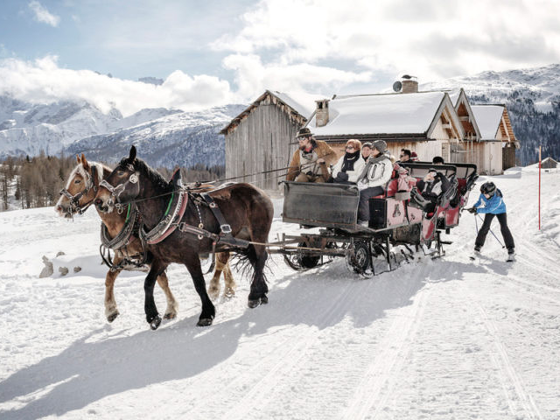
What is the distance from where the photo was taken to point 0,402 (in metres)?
3.74

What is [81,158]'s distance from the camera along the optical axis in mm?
5524

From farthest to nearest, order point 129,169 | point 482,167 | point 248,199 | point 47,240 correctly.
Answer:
point 482,167
point 47,240
point 248,199
point 129,169

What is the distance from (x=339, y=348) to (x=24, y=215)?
2571cm

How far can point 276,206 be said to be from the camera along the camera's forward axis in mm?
21180

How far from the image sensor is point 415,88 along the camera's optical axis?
99.2ft

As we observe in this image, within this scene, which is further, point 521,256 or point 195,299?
point 521,256

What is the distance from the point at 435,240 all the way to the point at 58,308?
7395 mm

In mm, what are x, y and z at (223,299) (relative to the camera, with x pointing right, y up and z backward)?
(-840, -1333, -6932)

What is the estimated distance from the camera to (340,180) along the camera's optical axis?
26.1ft

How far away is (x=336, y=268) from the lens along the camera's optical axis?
8.79 m

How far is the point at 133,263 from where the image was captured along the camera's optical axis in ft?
19.7

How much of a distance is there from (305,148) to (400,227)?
239cm

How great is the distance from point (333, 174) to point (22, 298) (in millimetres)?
5312

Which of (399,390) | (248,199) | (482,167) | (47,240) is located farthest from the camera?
(482,167)

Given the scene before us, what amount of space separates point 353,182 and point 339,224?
883 millimetres

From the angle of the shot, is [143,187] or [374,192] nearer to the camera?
[143,187]

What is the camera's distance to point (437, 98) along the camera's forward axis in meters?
23.5

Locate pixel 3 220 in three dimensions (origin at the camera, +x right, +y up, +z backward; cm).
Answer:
(-1464, -58, -2424)

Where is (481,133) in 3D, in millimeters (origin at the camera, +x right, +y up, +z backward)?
(15696, 5968, -37053)

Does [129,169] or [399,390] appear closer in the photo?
[399,390]

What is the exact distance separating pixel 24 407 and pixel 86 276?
5702mm

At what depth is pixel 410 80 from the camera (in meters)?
30.1
